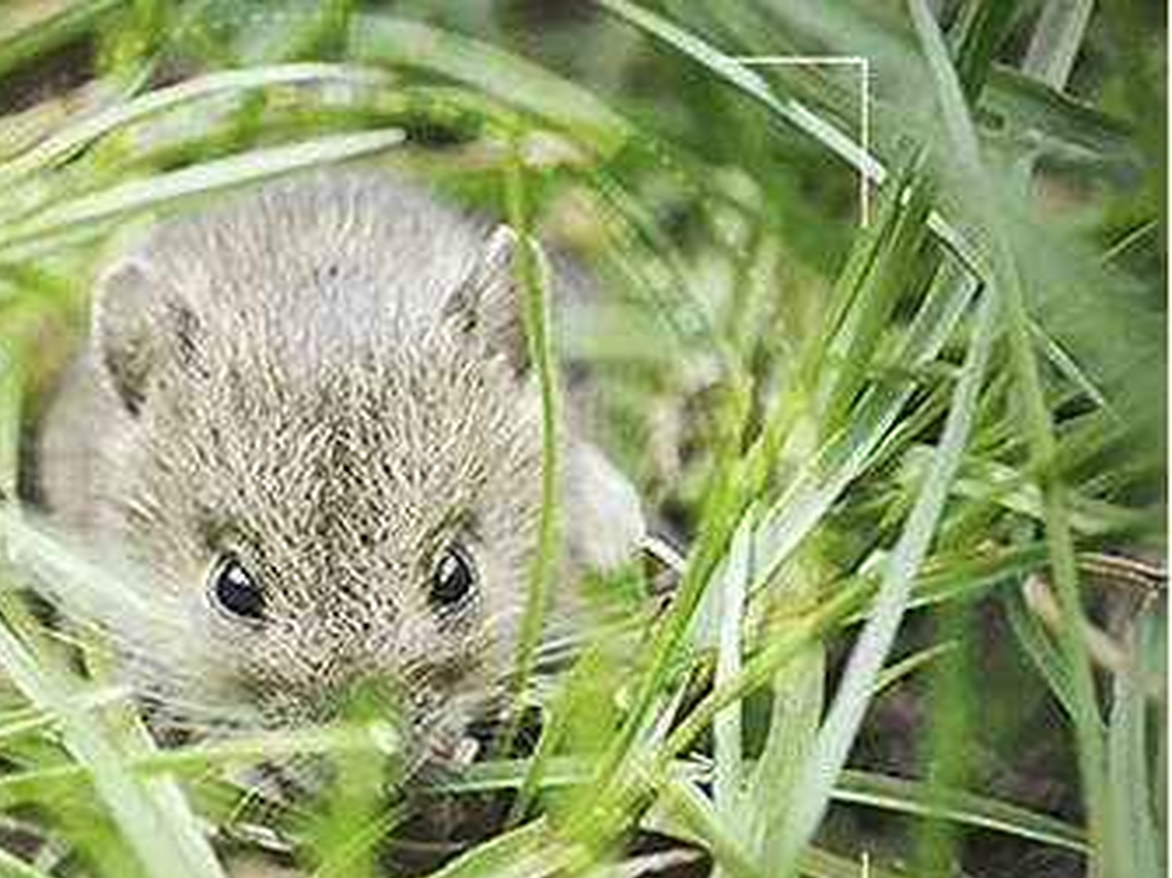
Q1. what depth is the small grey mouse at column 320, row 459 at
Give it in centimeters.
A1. 22.8 centimeters or so.

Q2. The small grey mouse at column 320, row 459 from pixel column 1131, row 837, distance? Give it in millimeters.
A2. 48 millimeters or so.

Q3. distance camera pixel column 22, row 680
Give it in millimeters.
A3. The camera is 224 millimeters from pixel column 22, row 680.

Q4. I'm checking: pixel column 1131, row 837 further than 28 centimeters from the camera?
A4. no

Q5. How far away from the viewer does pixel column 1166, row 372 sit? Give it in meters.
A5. I'd estimate 0.217 meters.

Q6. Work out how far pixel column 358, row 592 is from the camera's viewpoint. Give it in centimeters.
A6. Maybe 22.6 centimeters.

